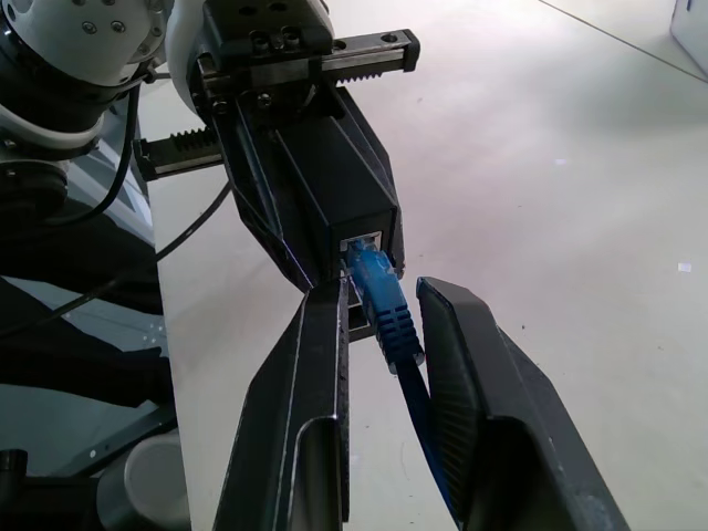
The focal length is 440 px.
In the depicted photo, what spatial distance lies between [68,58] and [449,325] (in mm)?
194

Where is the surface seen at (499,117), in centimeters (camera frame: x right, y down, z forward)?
(10.8, -10.5, 31.0)

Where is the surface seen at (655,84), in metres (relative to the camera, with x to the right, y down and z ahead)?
(0.202, -0.119, 0.284)

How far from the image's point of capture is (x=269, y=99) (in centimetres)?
12.4

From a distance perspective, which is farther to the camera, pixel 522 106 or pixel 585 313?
pixel 522 106

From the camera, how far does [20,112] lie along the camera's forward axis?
194 mm

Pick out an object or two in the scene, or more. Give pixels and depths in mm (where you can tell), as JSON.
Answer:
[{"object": "small black box", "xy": [337, 193], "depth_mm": 106}, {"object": "blue Ethernet cable", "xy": [385, 312]}]

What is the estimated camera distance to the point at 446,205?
11.08 inches

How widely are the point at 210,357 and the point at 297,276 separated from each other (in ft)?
0.585

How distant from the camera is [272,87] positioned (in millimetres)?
124

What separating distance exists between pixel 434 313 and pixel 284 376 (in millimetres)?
31

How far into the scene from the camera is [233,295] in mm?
281

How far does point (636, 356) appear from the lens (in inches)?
7.82

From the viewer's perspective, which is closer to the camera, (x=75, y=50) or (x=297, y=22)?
(x=297, y=22)

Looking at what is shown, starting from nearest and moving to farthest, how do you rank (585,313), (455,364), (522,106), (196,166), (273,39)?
(455,364) < (273,39) < (196,166) < (585,313) < (522,106)

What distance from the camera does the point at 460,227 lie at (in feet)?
0.881

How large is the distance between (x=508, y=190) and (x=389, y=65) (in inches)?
6.32

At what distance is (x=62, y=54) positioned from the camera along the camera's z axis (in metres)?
0.177
